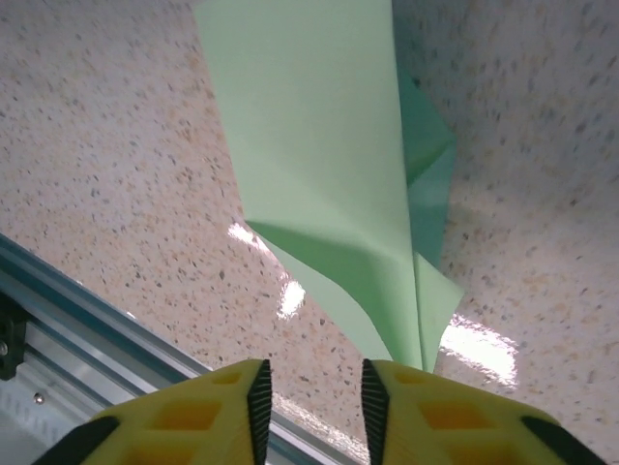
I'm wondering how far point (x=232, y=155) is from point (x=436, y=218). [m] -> I'd say 0.103 metres.
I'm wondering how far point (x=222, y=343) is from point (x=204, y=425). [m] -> I'd say 0.158 metres.
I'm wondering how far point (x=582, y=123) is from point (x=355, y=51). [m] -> I'd say 0.088 metres.
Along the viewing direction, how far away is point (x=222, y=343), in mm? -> It's about 223 millimetres away.
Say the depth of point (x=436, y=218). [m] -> Roughly 0.160 metres from the viewpoint.
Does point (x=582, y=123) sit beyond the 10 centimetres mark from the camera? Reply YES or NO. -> YES.
